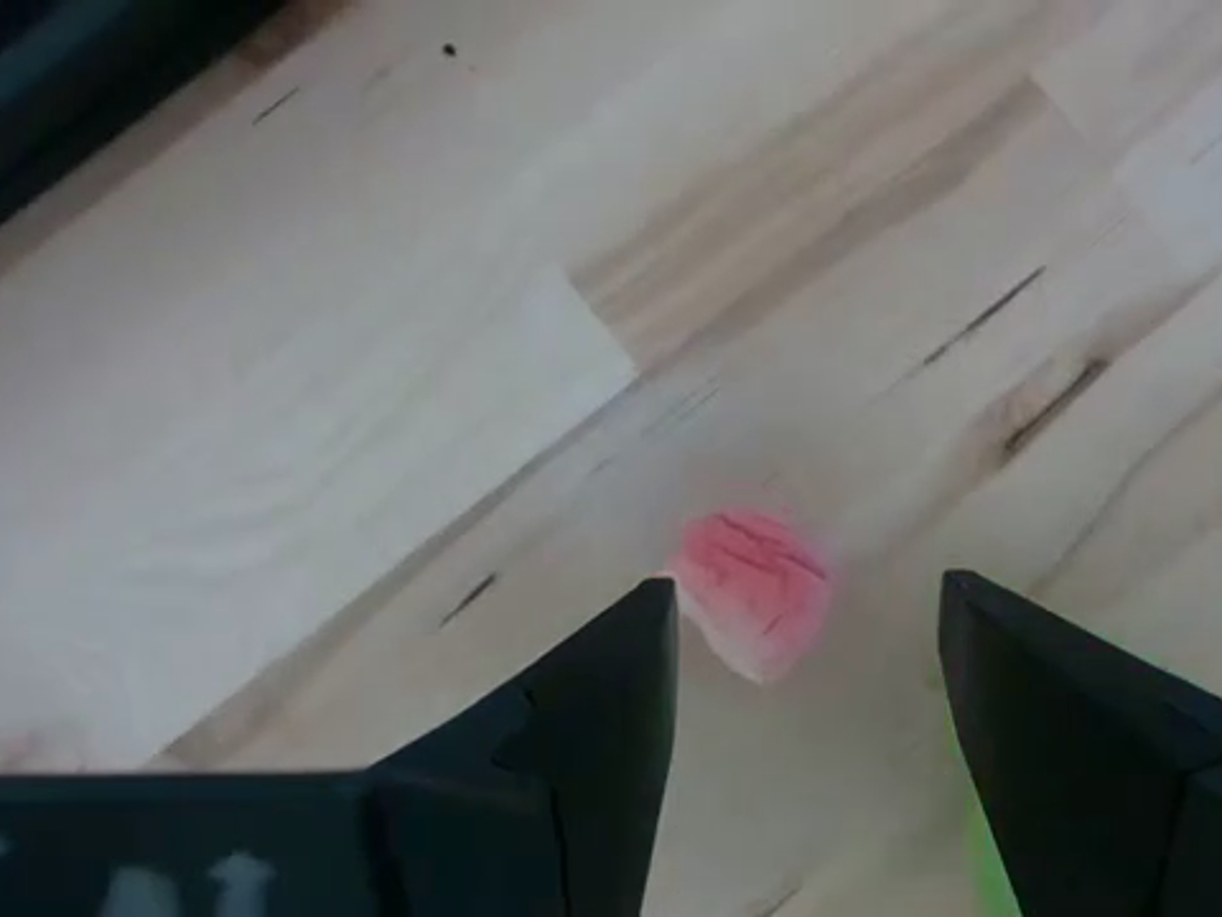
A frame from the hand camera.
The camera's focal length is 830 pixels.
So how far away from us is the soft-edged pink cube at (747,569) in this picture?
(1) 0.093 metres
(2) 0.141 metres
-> (2)
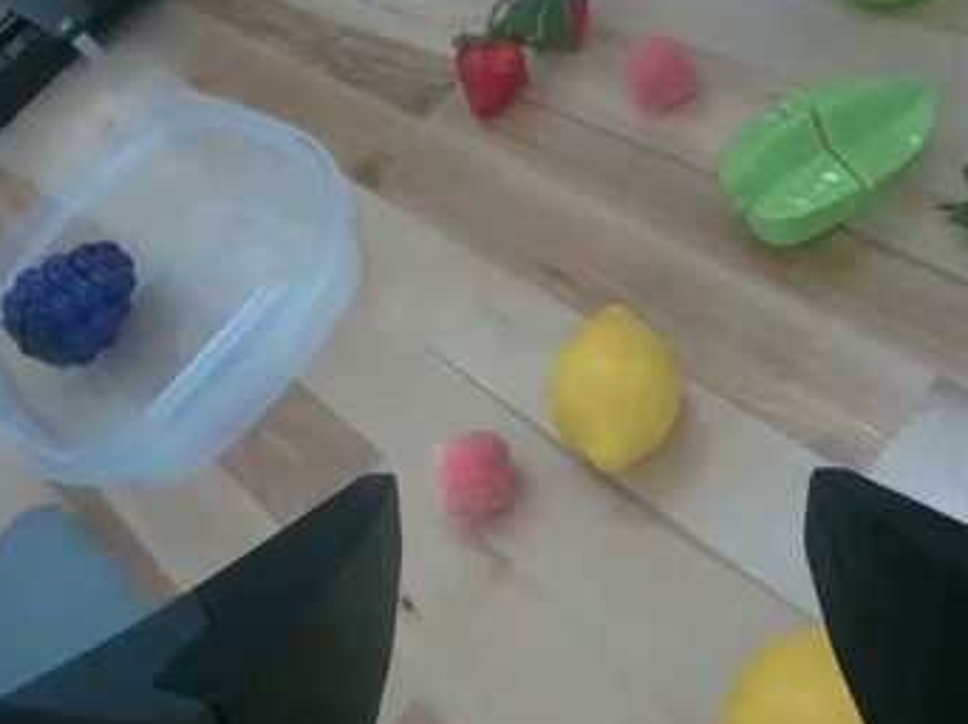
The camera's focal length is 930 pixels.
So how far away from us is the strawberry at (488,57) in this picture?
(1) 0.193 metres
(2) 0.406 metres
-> (2)
